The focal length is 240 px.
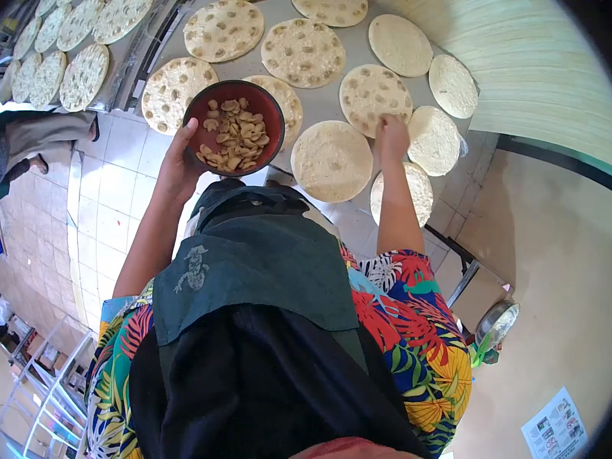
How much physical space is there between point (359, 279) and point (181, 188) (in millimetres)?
261

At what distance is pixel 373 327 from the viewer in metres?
0.18

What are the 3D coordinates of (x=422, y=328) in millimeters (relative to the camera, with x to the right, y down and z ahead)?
(109, 89, 183)

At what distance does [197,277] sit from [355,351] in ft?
0.49

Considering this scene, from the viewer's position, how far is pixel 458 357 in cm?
15.3

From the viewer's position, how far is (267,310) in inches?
6.48

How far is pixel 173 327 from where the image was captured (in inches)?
6.31

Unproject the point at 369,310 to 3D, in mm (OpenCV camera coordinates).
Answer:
(59, 73, 200)

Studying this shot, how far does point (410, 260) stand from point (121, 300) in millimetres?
422

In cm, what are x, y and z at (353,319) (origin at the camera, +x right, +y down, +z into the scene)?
(4.1, 7.6, 18.8)

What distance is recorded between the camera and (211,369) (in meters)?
0.13

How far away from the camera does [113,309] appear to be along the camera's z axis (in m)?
0.23

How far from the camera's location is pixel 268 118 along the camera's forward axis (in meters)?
0.34

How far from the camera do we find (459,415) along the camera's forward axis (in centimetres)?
11.9

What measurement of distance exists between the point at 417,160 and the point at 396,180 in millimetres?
217

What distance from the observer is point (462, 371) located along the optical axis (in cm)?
14.2

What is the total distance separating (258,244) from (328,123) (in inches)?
15.81

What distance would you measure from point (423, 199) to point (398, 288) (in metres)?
0.41
